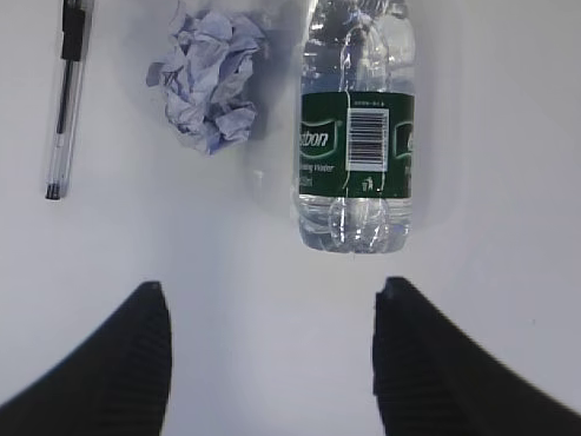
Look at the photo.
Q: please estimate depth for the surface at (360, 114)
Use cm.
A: 28.6cm
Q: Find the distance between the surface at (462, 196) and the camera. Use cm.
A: 35.0cm
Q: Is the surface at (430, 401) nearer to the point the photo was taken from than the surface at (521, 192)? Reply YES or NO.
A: YES
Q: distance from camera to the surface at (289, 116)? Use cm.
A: 34.4cm
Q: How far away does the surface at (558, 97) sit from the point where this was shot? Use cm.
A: 34.3cm
